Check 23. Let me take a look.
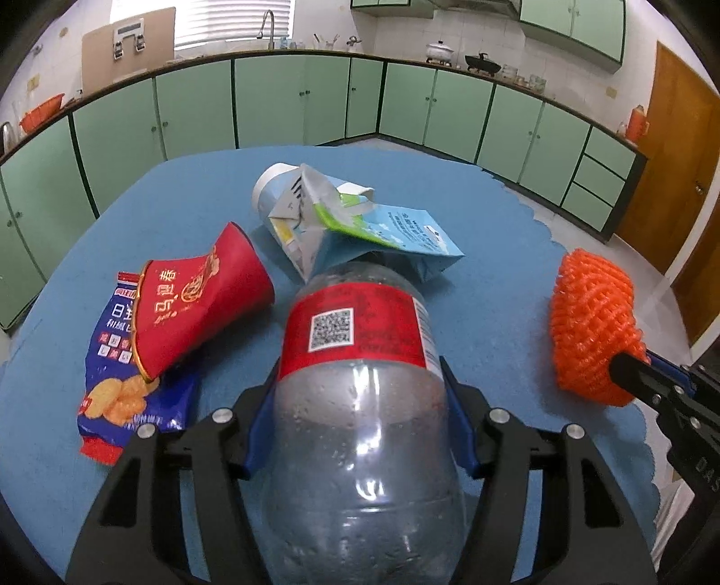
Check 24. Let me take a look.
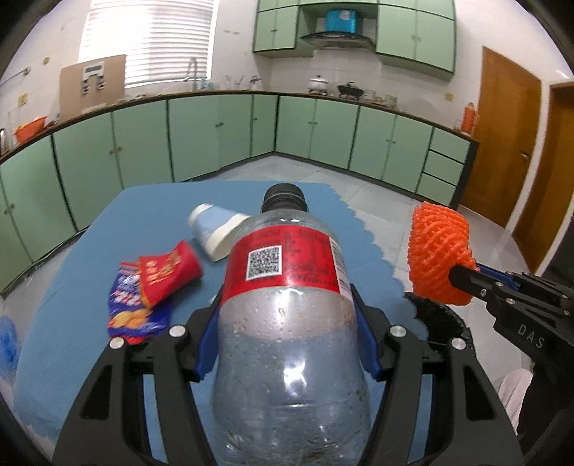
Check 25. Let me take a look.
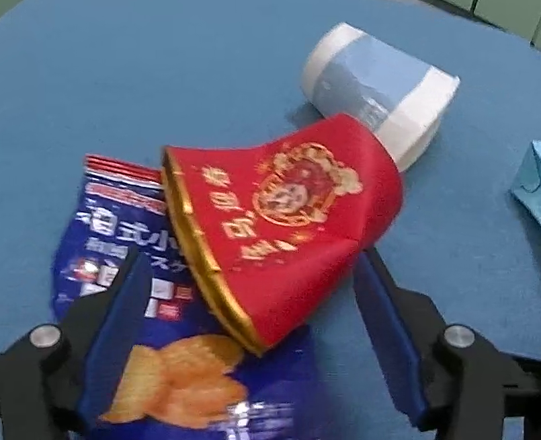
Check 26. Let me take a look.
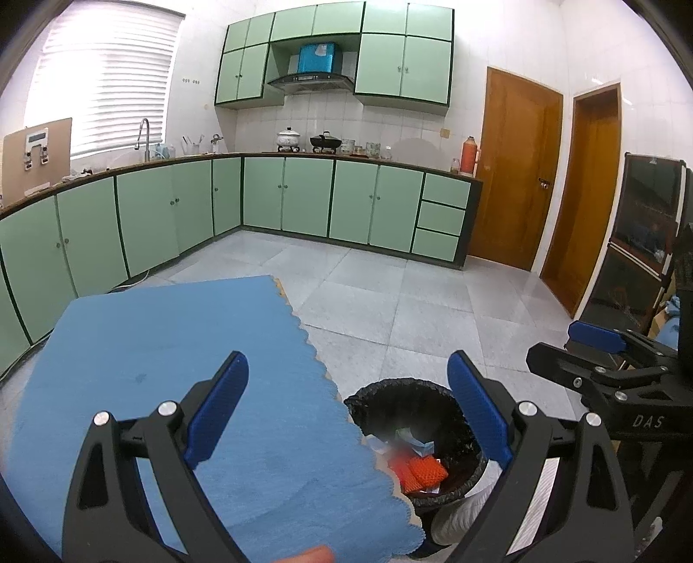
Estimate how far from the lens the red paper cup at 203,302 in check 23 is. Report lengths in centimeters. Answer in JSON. {"answer_cm": 11.0}
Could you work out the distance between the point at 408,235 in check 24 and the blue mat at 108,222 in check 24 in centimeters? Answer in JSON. {"answer_cm": 154.9}
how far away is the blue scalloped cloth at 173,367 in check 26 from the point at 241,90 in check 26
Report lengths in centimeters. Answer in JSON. {"answer_cm": 278.5}
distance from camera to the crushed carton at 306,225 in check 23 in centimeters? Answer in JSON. {"answer_cm": 10.9}
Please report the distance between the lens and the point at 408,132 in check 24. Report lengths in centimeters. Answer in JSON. {"answer_cm": 162.8}
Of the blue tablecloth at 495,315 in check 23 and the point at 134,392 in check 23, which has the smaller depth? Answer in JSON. {"answer": "point at 134,392 in check 23"}
